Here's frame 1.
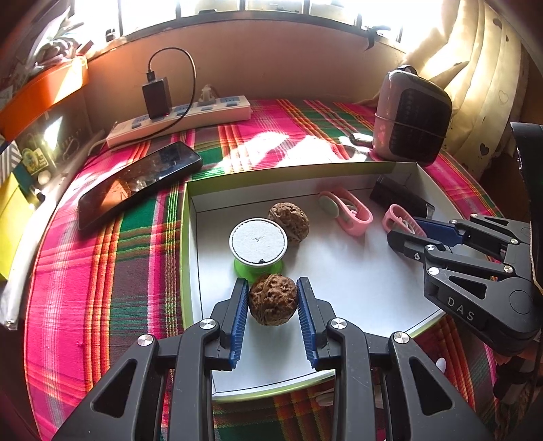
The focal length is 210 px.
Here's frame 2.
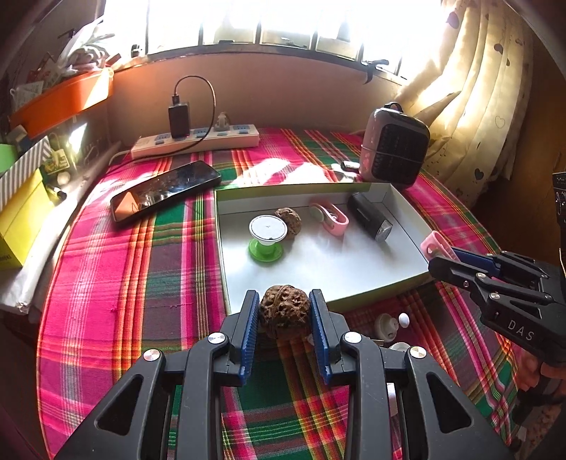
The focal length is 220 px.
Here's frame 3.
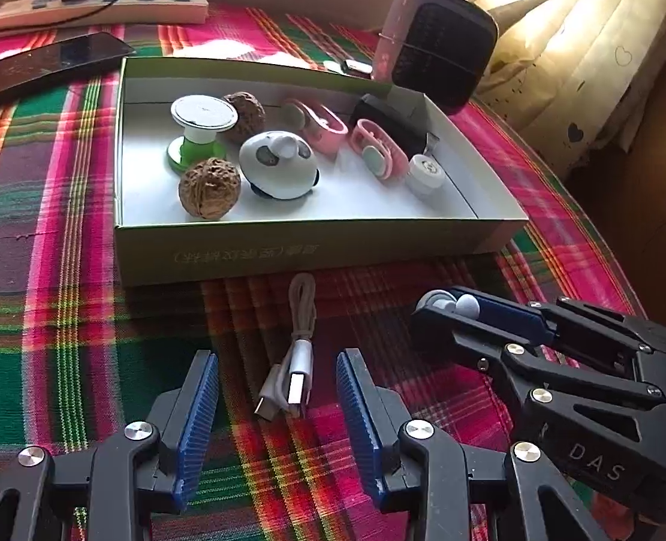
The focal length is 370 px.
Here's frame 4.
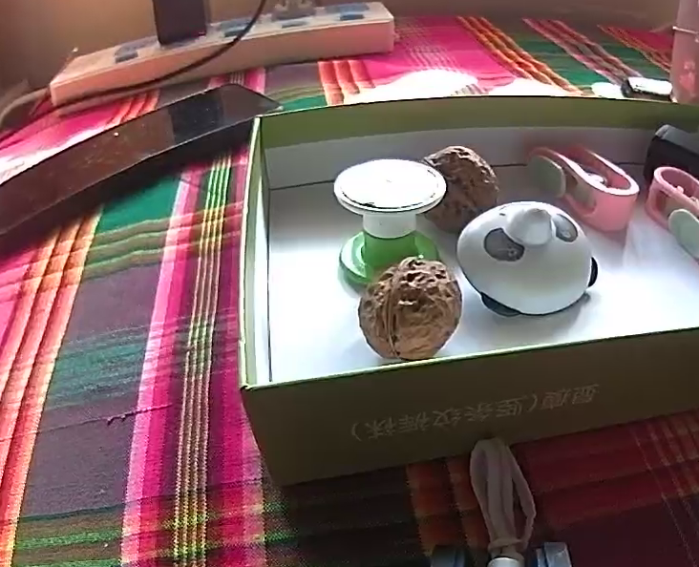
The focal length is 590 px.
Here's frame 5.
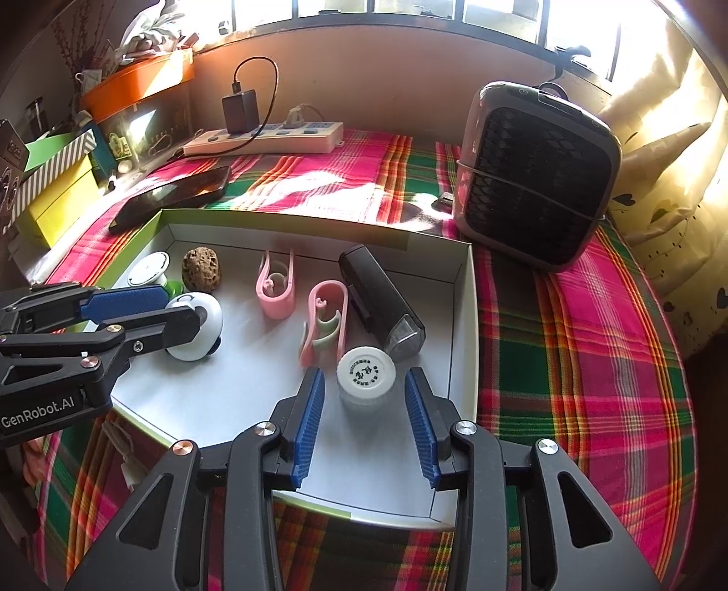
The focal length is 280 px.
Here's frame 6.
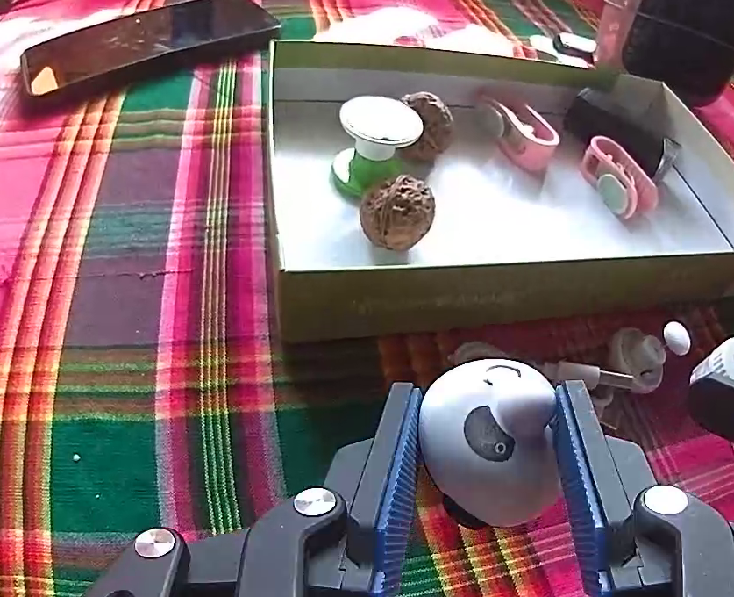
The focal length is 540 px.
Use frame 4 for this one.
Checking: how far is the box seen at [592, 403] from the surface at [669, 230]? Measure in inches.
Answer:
4.7 in.
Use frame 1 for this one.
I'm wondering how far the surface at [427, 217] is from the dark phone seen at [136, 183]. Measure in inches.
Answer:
11.5 in.
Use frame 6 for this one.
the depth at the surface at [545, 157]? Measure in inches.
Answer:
9.9 in.
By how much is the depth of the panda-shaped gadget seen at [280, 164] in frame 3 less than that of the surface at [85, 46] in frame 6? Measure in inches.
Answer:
3.1 in.
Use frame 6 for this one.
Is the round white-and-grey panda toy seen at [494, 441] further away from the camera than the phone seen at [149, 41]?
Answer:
No.
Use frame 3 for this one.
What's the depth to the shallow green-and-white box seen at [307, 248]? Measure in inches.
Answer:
6.0 in.
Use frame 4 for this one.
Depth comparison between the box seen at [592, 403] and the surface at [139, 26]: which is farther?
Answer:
The surface at [139, 26].
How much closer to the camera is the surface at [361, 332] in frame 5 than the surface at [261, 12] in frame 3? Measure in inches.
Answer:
10.7 in.
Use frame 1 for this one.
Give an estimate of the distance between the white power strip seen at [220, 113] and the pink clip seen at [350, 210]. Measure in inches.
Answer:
10.0 in.
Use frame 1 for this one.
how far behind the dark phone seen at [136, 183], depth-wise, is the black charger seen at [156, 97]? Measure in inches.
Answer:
2.3 in.
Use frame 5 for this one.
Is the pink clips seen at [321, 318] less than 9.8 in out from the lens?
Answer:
Yes.
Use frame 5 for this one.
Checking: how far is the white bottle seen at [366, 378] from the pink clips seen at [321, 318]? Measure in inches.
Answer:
1.8 in.
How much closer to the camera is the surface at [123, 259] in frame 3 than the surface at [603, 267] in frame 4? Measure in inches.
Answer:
3.2 in.
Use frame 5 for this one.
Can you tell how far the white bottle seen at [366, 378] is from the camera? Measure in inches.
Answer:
4.7 in.
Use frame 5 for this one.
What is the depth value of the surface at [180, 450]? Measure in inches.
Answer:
2.4 in.
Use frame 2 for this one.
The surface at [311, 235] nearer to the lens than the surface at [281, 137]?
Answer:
Yes.
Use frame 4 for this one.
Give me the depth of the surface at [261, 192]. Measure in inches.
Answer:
8.6 in.
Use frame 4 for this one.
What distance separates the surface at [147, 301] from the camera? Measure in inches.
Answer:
8.1 in.
